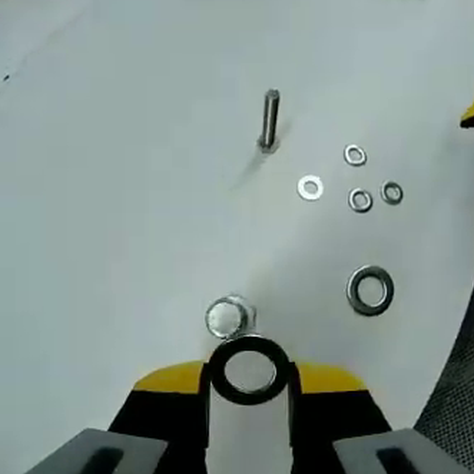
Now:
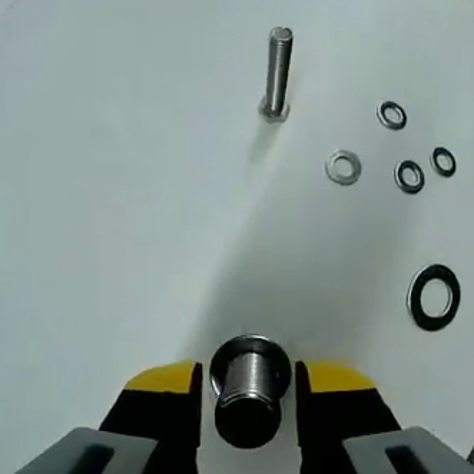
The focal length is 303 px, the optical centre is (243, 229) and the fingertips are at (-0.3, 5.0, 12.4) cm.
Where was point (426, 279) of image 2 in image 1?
[364, 275]
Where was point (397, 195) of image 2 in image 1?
[348, 213]
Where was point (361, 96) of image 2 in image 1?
[334, 140]
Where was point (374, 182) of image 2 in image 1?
[331, 202]
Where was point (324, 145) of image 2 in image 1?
[298, 172]
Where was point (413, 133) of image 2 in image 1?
[369, 170]
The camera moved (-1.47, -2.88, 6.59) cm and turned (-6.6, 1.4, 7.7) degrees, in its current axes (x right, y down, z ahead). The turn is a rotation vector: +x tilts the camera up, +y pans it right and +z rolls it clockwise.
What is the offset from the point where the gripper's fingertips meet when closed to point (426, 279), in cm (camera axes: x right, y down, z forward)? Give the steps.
Match in image 1: (364, 275)
Lens distortion: too large to triangulate
Depth by eye ~ 14.1 cm
Right of the camera ~ 9.9 cm
Down from the camera ~ 2.7 cm
Offset = (right, down, depth) - fingertips = (9.9, 2.7, 14.1) - (-0.3, 5.0, 12.4) = (10.2, -2.3, 1.7) cm
Would the fingertips close on that exact spot? no
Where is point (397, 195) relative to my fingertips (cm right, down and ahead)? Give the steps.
Match in image 1: (348, 213)
Lens distortion: too large to triangulate
Depth by eye ~ 15.0 cm
Right of the camera ~ 8.4 cm
Down from the camera ~ -1.9 cm
Offset = (right, down, depth) - fingertips = (8.4, -1.9, 15.0) - (-0.3, 5.0, 12.4) = (8.7, -6.9, 2.6) cm
Would the fingertips close on that exact spot? no
